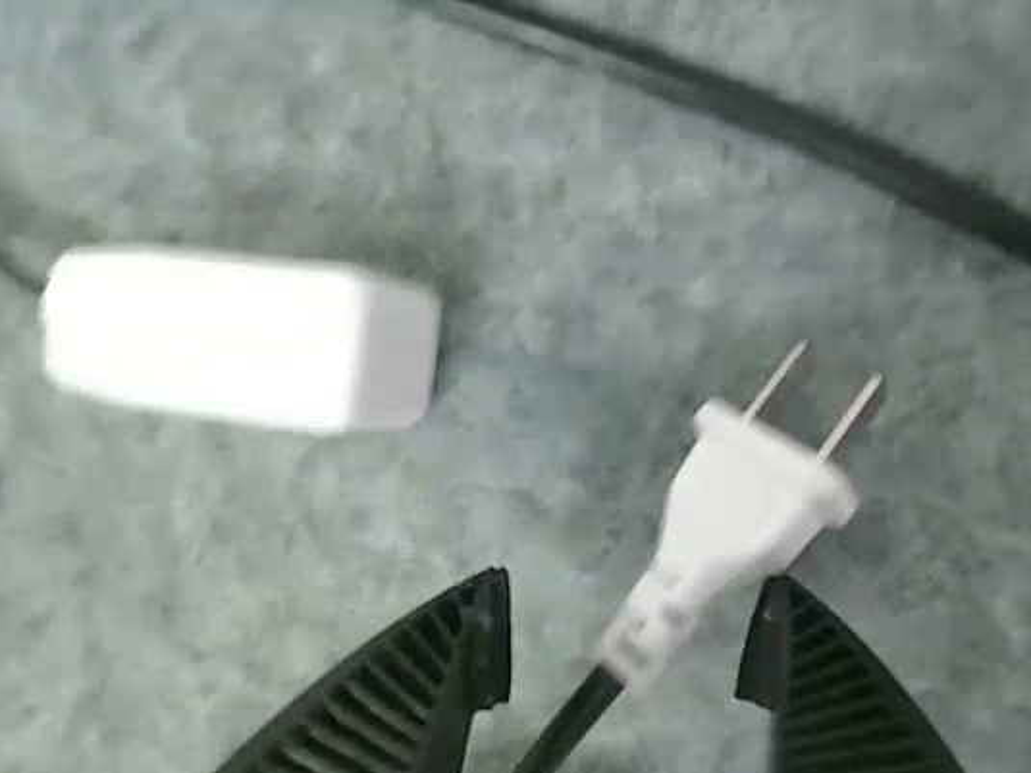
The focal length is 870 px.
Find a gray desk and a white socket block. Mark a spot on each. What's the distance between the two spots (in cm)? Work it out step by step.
Gray desk: at (185, 635), depth ≈ 15.1 cm
White socket block: at (243, 344), depth ≈ 11.5 cm
Gap across the image ≈ 5.2 cm
Depth gap = 15.1 - 11.5 = 3.6 cm
Total distance = √(gap across the image² + depth gap²) = √(5.2² + 3.6²) = 6.3 cm
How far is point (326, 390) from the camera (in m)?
0.114
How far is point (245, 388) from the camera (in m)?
0.116
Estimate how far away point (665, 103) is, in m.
0.131
